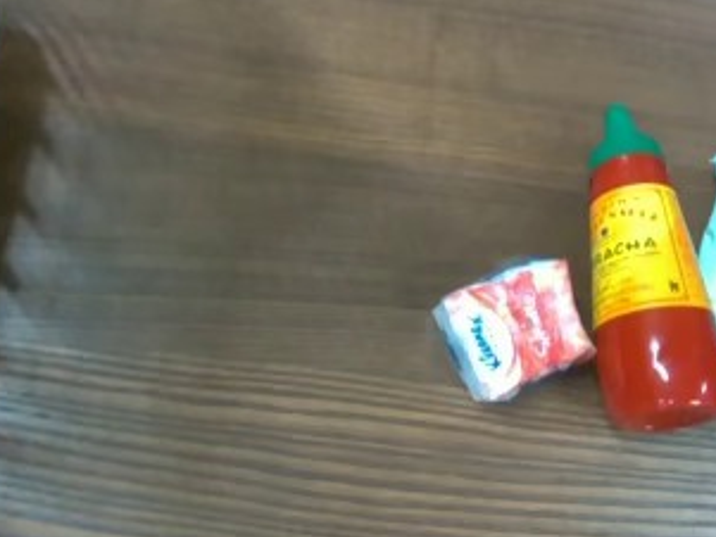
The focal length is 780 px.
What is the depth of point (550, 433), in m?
0.403
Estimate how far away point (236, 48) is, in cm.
42.2
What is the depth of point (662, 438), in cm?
41.4
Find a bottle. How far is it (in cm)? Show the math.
Location: (655, 319)
Edges: (594, 277), (696, 256)
Size in pixels = √((696 - 594)² + (277 - 256)²) = 104 px
Physical size ≈ 5.1 cm
Depth = focal length × physical size / size in pixels = 780 × 5.1 / 104 = 38.2 cm
